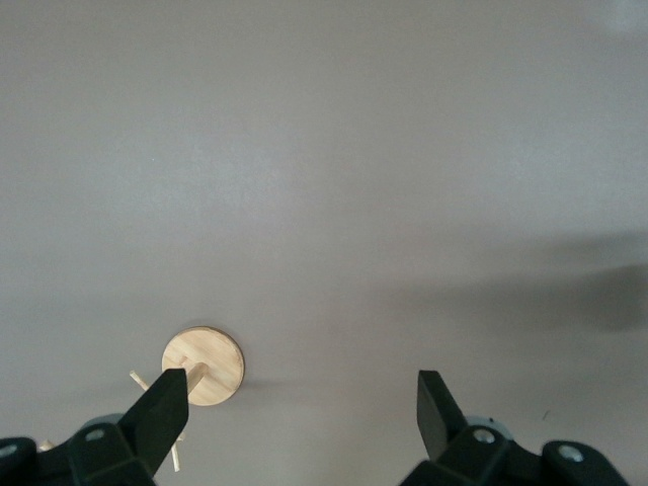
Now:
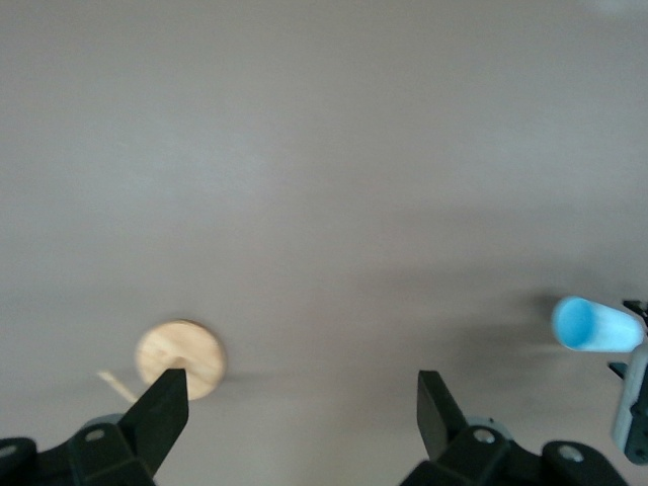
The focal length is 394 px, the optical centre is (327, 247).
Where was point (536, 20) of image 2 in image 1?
[546, 41]
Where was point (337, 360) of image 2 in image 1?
[354, 369]
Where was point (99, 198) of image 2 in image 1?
[131, 210]
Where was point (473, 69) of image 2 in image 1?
[486, 87]
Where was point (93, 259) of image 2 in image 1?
[123, 268]
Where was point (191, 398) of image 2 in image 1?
[212, 403]
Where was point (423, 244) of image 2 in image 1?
[438, 255]
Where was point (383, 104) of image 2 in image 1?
[399, 121]
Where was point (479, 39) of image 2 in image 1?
[491, 59]
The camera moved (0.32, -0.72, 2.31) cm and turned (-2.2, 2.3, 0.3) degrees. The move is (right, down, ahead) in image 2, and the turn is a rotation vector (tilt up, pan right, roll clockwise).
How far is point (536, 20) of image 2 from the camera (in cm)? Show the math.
In image 1: (546, 41)
Lens distortion: small
Without the rotation = (546, 41) rotated by (2.2, -2.3, -0.3) degrees = (529, 25)
Parallax in x = 529 - 536 = -7 px, too small to triangulate
Estimated depth ≈ 54.1 cm
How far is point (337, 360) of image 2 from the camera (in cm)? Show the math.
In image 1: (354, 369)
Lens distortion: small
Without the rotation = (354, 369) rotated by (2.2, -2.3, -0.3) degrees = (339, 352)
Parallax in y = 352 - 360 = -8 px, too small to triangulate
Estimated depth ≈ 62.1 cm
